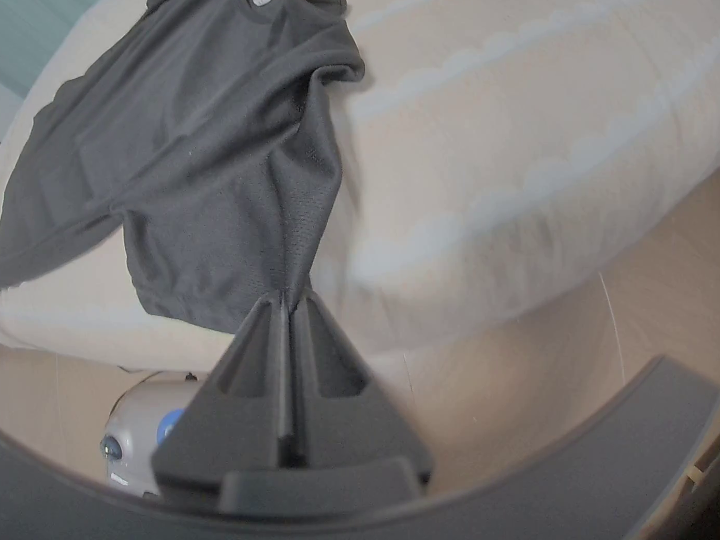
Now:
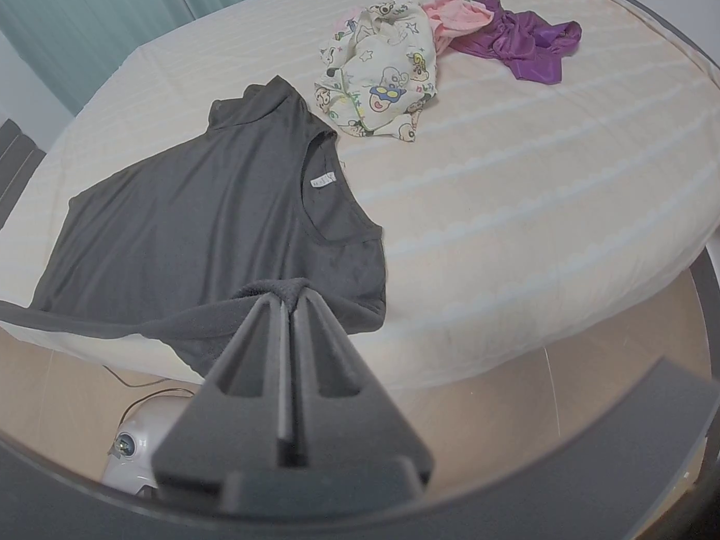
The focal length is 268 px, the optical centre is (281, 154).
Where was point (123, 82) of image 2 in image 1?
[66, 47]
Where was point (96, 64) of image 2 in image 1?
[49, 47]
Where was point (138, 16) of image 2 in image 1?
out of view
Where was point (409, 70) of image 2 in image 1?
out of view
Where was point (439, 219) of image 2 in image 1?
[465, 36]
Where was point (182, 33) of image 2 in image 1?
out of view
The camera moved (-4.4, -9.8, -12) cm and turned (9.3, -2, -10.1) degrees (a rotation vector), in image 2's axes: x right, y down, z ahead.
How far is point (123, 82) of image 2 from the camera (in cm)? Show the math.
Match in image 1: (66, 47)
Lens distortion: too large to triangulate
Depth by eye ≈ 102.8 cm
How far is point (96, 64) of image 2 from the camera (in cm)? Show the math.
Match in image 1: (49, 47)
Lens distortion: too large to triangulate
Depth by eye ≈ 186.1 cm
